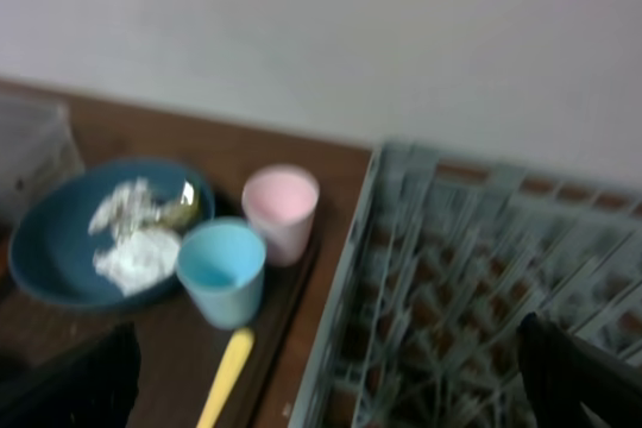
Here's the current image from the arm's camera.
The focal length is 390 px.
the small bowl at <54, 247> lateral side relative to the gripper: Left.
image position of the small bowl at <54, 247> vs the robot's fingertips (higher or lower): Higher.
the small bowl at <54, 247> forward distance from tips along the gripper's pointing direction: 29.0 cm.
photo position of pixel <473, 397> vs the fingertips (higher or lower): Lower.
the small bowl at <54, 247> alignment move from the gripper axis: 29.3 cm to the left, 13.8 cm down.
